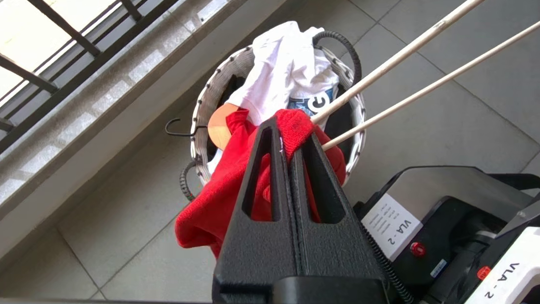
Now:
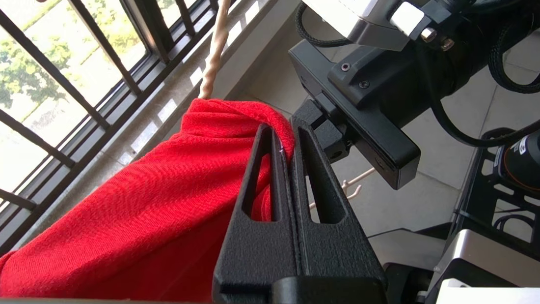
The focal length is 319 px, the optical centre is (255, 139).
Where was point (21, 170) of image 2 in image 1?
[88, 11]
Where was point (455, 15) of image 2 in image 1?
moved
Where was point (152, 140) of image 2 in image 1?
[223, 11]
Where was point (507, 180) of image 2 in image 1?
out of view
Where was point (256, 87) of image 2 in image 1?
out of view
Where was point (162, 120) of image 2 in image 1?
out of view
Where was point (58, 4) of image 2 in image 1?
out of view
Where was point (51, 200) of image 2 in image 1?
[114, 51]
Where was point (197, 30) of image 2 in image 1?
out of view
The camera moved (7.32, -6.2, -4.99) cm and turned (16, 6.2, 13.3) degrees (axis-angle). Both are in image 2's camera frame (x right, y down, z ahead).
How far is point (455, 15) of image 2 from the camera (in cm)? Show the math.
In image 1: it moved, so can't triangulate
Depth by eye ≈ 11.4 cm
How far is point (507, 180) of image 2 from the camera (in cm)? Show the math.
In image 1: out of view, so can't triangulate
Depth by eye ≈ 53.9 cm
